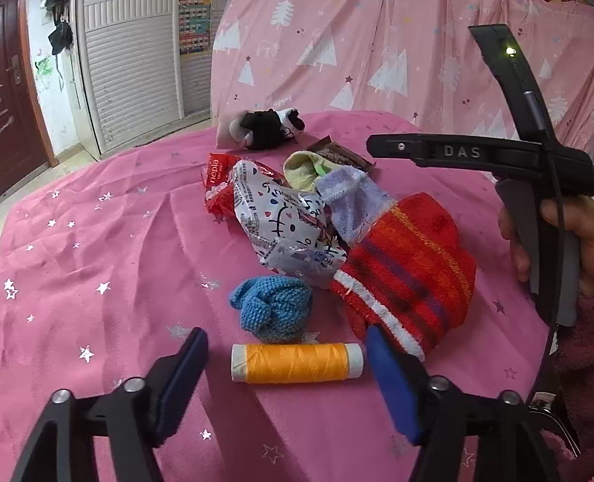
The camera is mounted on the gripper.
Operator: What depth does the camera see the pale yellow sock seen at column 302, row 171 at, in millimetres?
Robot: 196 millimetres
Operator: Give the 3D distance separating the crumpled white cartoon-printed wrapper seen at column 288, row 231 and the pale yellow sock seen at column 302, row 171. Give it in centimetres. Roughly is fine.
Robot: 8 centimetres
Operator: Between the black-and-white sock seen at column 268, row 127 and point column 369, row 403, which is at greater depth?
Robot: the black-and-white sock seen at column 268, row 127
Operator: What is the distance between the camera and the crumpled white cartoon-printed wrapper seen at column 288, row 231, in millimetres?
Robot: 134 millimetres
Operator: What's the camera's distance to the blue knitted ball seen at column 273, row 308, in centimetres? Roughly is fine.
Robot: 11 centimetres
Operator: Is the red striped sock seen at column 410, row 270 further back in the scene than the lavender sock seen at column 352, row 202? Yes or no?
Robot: no
